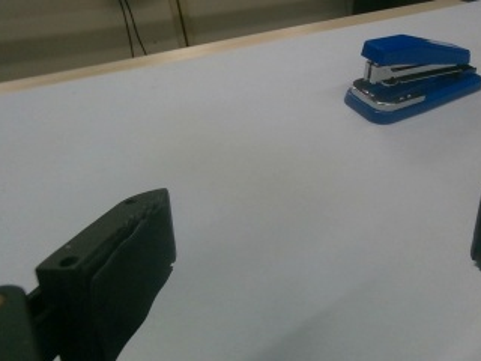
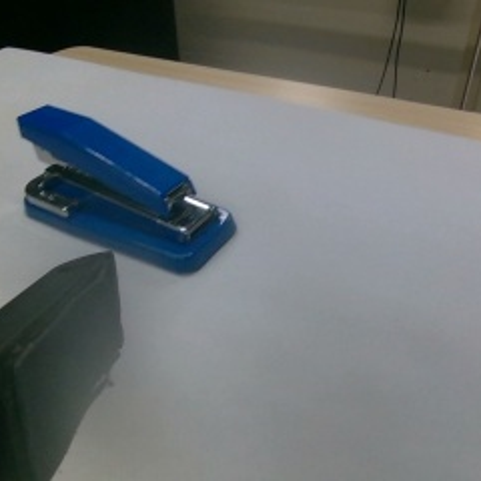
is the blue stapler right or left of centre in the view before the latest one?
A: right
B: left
A
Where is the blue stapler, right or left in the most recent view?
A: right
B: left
B
